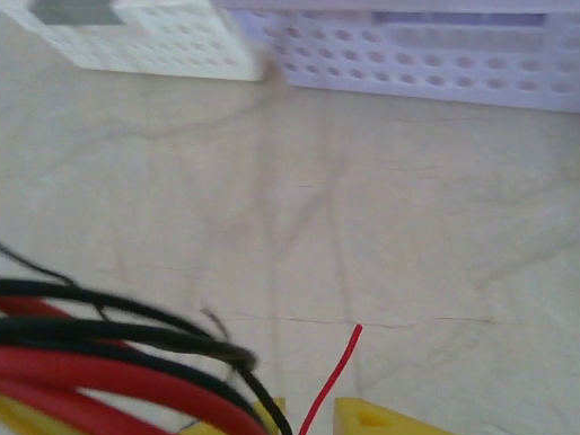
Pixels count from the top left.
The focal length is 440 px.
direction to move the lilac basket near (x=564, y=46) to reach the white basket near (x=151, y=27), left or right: left
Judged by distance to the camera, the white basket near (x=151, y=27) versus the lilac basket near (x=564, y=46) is farther.
